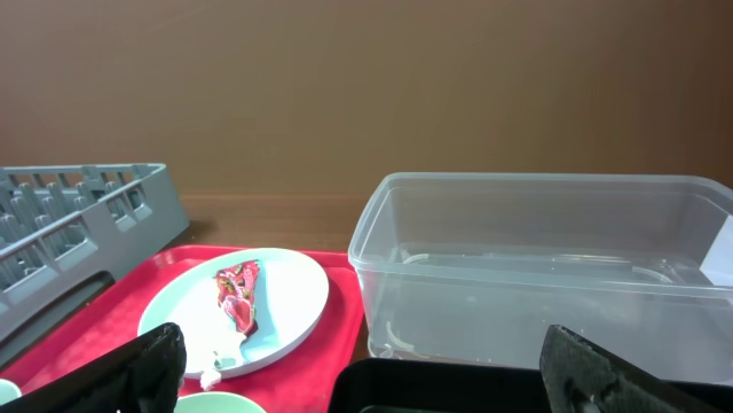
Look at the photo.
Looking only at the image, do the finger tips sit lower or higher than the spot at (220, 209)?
Lower.

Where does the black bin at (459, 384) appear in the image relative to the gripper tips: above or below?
Below.

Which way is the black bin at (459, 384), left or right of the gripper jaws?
Right.

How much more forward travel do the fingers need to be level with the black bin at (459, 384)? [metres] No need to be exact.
About 0.11 m.

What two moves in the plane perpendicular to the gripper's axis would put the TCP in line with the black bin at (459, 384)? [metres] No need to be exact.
Right: 0.07 m, then down: 0.15 m.

